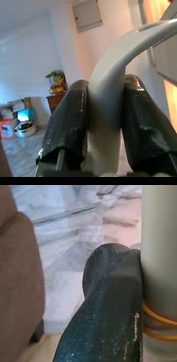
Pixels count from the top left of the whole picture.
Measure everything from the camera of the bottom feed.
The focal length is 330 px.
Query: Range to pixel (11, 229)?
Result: Approximately 86.8 cm
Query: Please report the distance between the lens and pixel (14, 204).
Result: Approximately 88.6 cm
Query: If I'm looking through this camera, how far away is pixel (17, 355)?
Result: Approximately 94.4 cm
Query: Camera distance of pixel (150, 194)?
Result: Approximately 7.1 cm
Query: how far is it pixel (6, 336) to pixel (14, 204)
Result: Approximately 33.5 cm
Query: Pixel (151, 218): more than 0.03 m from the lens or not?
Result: Yes
